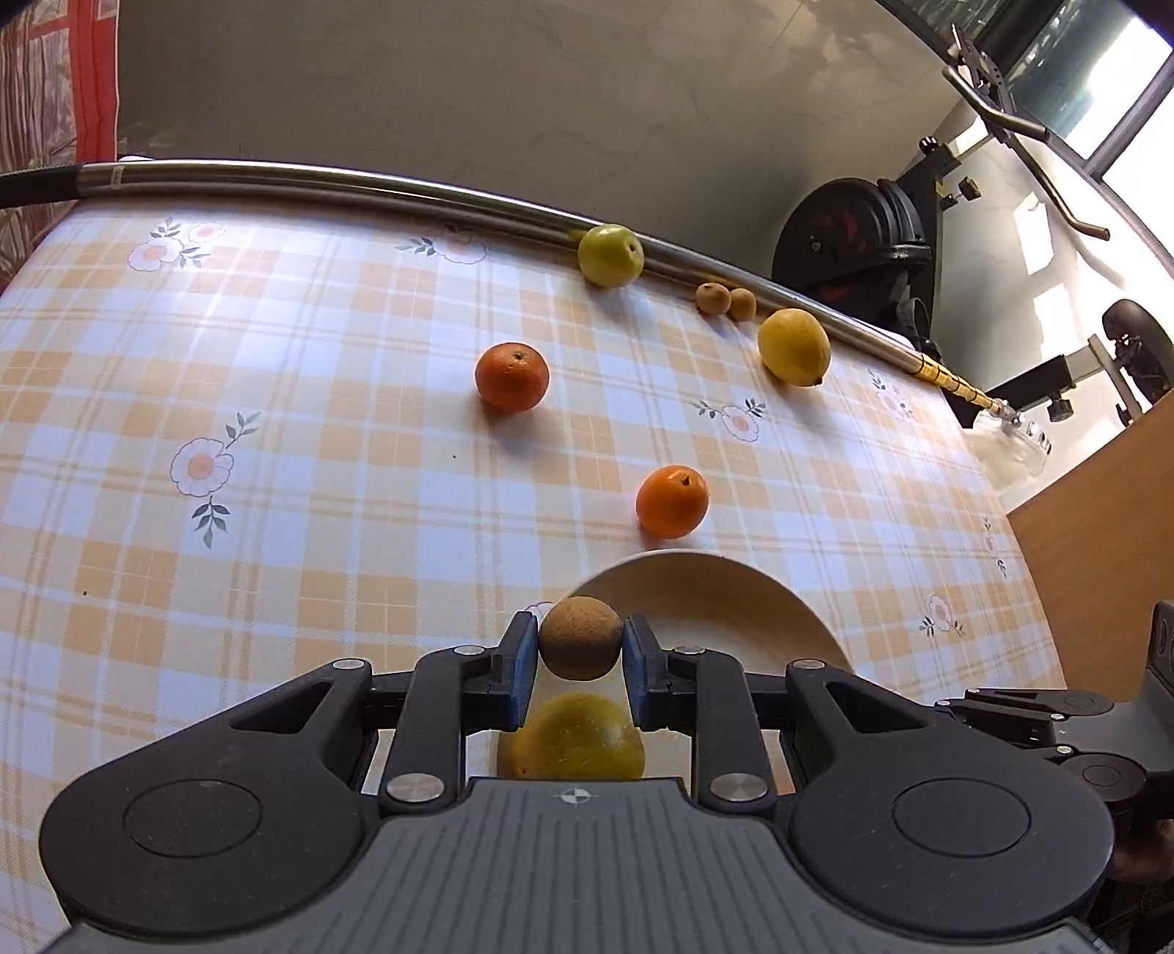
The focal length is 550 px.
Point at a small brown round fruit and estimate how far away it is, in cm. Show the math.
Position in the image: (581, 637)
Endpoints: (580, 595), (580, 681)
Apparent span = 681 − 595 = 86 px
Real span ≈ 2.3 cm
Depth = focal length × real span ÷ apparent span = 550 × 2.3 ÷ 86 = 14.7 cm
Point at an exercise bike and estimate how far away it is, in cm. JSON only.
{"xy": [858, 235], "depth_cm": 109.1}
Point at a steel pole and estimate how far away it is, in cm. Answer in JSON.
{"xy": [330, 177], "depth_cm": 30.9}
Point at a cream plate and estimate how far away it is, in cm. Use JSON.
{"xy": [740, 595], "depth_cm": 25.8}
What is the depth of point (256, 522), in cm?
20.3
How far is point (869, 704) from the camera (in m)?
0.079
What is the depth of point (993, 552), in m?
0.431
